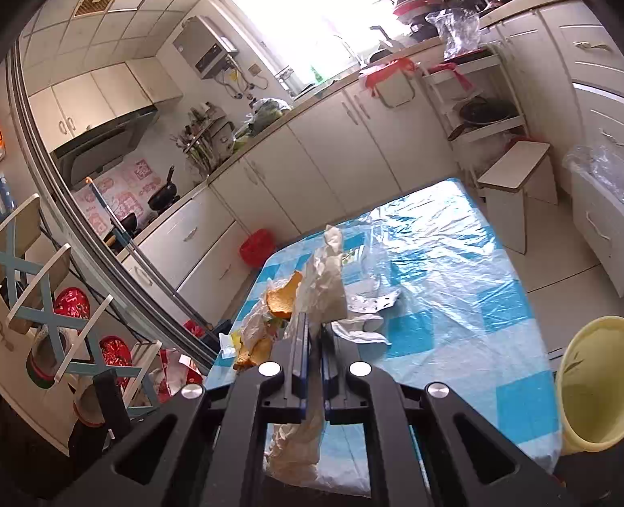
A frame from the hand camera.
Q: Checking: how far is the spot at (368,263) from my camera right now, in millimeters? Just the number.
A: 400
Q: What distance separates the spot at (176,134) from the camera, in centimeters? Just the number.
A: 187.9
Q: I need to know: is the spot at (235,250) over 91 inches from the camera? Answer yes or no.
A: no
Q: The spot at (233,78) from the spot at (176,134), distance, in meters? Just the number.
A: 0.764
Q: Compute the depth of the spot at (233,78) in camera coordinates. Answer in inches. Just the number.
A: 61.1
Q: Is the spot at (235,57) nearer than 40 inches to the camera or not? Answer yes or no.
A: no
